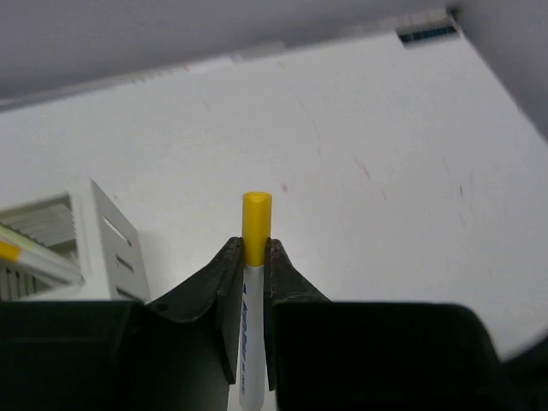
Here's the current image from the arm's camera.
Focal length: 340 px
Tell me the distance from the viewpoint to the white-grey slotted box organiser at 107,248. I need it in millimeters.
Roughly 267 millimeters from the viewpoint.
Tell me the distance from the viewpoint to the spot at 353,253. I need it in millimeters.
Roughly 398 millimeters from the viewpoint.
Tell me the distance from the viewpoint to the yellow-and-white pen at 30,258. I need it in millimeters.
Roughly 263 millimeters from the viewpoint.
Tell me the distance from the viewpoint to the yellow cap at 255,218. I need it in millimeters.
Roughly 137 millimeters from the viewpoint.
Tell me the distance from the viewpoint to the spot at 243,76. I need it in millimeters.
Roughly 494 millimeters from the viewpoint.
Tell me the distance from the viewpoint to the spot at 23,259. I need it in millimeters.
Roughly 260 millimeters from the viewpoint.
